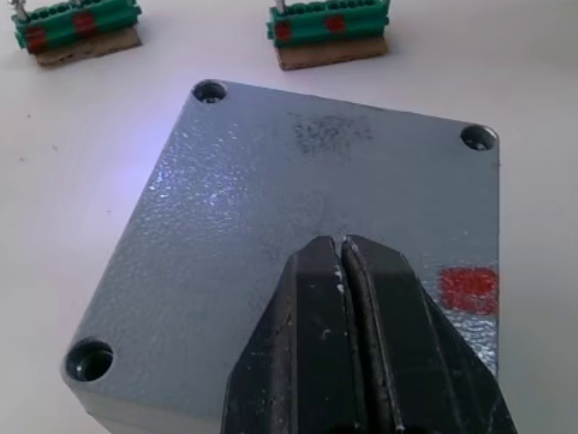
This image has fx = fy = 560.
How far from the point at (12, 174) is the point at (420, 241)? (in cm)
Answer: Straight line: 14.4 cm.
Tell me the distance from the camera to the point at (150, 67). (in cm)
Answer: 22.2 cm.
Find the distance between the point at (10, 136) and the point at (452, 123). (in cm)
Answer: 15.5 cm
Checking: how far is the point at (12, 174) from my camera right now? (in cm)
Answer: Close to 19.0 cm.
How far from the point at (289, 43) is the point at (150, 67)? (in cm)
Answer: Just about 5.7 cm.
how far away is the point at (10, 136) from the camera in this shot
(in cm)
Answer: Close to 20.0 cm.
